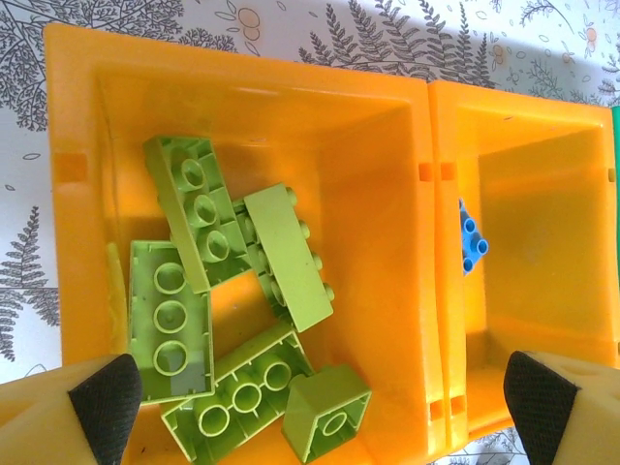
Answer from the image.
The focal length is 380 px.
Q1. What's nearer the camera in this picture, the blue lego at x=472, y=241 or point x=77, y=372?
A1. Going with point x=77, y=372.

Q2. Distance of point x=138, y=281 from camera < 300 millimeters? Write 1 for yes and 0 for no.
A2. 1

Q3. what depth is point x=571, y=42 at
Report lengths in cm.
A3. 30.3 centimeters.

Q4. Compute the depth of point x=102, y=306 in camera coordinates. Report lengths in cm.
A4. It's 9.6 centimeters away.

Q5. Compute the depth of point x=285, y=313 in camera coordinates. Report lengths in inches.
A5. Maybe 7.3 inches.

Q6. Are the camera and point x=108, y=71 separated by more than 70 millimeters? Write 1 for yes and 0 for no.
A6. 1

